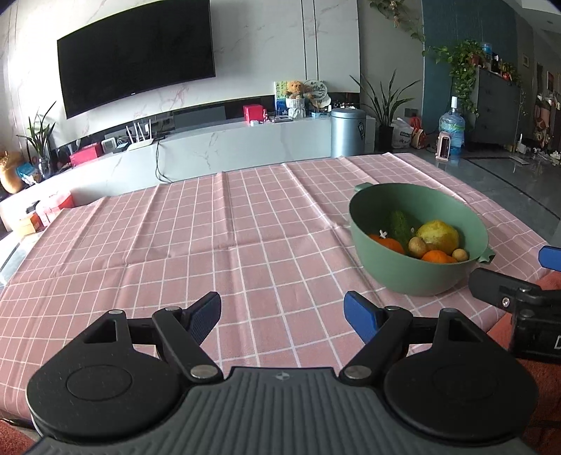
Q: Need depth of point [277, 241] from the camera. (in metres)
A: 0.411 m
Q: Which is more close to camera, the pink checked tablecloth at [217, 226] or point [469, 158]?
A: the pink checked tablecloth at [217, 226]
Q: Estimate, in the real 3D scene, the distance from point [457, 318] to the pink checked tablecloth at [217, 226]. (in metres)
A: 0.419 m
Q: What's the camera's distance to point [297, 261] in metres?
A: 0.370 m
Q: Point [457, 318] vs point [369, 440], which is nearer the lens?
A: point [369, 440]
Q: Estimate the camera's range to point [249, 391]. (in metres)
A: 0.053 m
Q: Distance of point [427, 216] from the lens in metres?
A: 0.380 m
